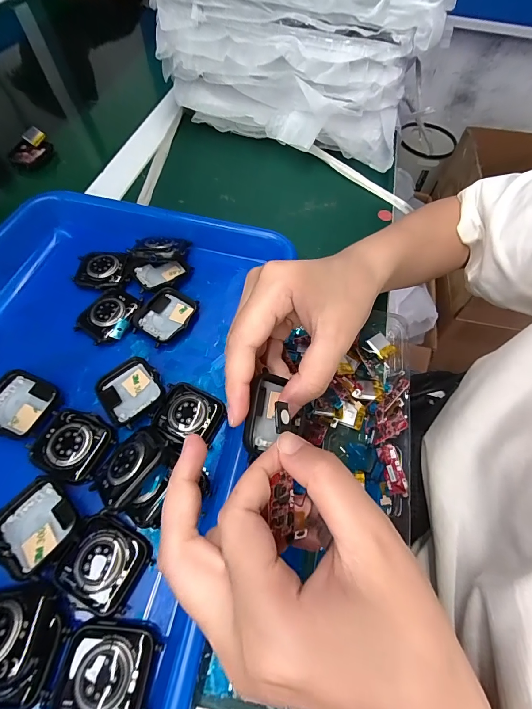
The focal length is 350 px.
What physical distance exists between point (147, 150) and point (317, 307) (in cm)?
34.7

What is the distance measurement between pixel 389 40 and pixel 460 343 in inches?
29.97

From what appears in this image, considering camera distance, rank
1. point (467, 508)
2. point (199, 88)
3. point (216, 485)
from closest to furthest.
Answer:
point (216, 485) → point (467, 508) → point (199, 88)

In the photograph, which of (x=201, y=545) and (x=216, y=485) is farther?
(x=216, y=485)

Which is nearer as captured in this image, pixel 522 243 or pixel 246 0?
pixel 522 243

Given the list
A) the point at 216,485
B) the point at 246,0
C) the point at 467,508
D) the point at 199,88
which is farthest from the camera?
the point at 199,88

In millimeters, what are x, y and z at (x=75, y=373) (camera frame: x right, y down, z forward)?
(-135, 9, 266)

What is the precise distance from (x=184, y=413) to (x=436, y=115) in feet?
4.130

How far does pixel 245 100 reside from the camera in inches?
14.73

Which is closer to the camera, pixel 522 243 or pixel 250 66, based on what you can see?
pixel 522 243

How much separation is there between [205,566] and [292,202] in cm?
33.8

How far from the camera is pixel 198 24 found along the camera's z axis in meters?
0.321

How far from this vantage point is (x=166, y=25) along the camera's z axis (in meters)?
0.328

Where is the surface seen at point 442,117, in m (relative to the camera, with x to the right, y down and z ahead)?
(0.585, -0.788, 0.983)

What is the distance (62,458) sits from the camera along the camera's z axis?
0.233 meters

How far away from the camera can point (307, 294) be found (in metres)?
0.190

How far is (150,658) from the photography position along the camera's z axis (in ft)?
0.666

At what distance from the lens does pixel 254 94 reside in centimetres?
36.9

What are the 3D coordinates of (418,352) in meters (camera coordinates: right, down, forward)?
(0.361, -0.013, 0.794)

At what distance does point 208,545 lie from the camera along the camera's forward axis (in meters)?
0.157

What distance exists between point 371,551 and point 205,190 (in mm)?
366

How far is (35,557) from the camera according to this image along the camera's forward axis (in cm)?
21.8

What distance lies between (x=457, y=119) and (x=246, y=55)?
3.385 feet
